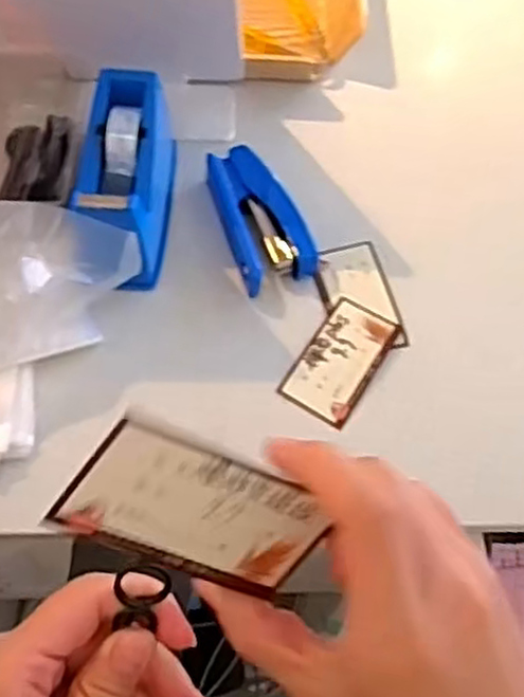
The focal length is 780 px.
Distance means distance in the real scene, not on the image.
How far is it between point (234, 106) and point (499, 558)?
1.316 ft

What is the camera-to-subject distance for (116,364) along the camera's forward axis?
515 millimetres

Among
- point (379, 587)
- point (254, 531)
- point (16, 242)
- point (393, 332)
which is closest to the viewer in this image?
point (379, 587)

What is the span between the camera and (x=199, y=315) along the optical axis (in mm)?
539

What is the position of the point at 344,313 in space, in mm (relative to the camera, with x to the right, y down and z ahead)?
(58, -25, 541)

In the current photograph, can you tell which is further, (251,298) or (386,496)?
(251,298)

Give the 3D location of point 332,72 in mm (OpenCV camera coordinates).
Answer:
(61, -238, 656)

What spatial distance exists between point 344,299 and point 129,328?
0.497ft

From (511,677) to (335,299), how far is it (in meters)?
0.33

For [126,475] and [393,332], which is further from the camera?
[393,332]

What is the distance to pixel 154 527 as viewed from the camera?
25.2cm

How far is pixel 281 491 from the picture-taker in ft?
0.83

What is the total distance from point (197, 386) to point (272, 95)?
0.905ft

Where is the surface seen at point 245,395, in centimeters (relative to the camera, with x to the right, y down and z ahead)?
(-1.1, 3.0, 51.3)

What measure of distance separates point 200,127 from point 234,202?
9.9 centimetres

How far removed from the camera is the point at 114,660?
270 mm

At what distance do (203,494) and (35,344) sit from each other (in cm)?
28.8

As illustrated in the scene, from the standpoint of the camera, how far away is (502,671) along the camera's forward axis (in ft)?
0.79

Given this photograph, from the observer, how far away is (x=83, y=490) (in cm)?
23.8

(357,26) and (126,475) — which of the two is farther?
(357,26)

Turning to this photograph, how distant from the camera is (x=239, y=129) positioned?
62.5 cm

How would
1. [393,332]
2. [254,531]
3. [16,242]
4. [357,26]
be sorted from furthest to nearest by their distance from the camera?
[357,26], [393,332], [16,242], [254,531]

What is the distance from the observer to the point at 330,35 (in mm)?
667
